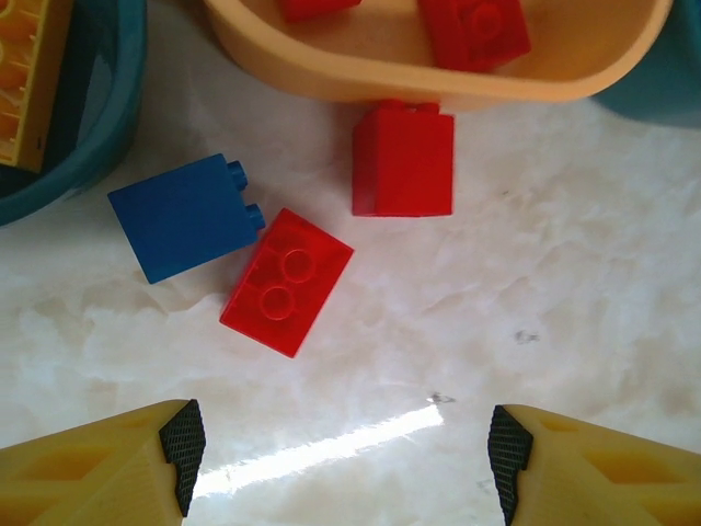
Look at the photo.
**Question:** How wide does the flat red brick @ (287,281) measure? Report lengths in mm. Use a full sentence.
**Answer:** To grasp the flat red brick @ (287,281), the gripper must open about 32 mm.

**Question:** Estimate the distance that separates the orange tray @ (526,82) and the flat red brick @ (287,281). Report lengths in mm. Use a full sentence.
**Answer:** The orange tray and the flat red brick @ (287,281) sit about 103 mm from each other.

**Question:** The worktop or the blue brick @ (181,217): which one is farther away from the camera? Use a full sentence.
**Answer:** Ranking the worktop and the blue brick @ (181,217) by depth, the farther comes out as the worktop.

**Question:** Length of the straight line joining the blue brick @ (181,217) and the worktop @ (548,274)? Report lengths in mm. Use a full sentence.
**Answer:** The straight-line distance between the blue brick @ (181,217) and the worktop is 177 mm.

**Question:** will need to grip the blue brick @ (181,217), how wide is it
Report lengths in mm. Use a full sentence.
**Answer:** From the image, the width of the blue brick @ (181,217) is estimated at 39 mm.

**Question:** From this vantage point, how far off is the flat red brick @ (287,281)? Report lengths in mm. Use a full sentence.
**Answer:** In this image, the depth of the flat red brick @ (287,281) is roughly 162 mm.

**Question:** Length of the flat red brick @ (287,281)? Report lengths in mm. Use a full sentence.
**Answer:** At its longest, the flat red brick @ (287,281) measures roughly 47 mm.

